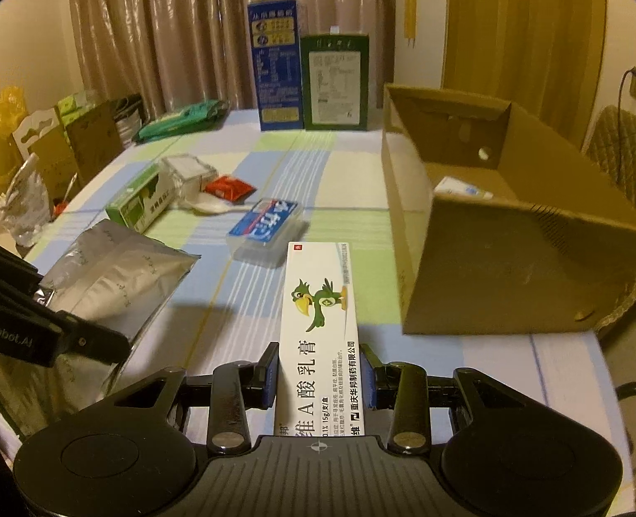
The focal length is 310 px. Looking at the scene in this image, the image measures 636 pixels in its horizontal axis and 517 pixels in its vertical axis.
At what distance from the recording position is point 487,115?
0.400 metres

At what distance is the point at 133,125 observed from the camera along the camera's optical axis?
132.7cm

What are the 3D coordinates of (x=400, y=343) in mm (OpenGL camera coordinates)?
(68, -69, -241)

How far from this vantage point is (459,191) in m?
0.360

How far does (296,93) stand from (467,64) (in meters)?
0.436

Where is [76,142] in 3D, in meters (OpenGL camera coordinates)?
(-0.969, 0.485, -0.908)

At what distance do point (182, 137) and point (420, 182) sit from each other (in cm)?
63.6

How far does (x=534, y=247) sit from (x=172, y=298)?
31.6 centimetres

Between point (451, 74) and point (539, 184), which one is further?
point (451, 74)

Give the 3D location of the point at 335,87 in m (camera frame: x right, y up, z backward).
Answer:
(0.033, 0.325, -0.527)

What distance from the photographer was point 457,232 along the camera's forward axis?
172mm

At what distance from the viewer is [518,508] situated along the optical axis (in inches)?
1.19

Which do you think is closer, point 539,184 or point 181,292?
point 181,292

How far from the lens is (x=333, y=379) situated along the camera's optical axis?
12.2 cm

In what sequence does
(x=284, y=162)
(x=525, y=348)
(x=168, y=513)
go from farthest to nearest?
(x=284, y=162)
(x=525, y=348)
(x=168, y=513)

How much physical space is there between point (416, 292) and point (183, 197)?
0.334 meters

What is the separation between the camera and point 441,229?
173 mm

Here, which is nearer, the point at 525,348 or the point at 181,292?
the point at 525,348

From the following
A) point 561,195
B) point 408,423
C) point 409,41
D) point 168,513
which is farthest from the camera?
point 409,41

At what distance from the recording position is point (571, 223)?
151 mm

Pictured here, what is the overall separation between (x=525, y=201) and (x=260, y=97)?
513 mm

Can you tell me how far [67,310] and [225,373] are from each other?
12.2 cm

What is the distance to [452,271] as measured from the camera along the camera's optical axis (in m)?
0.193
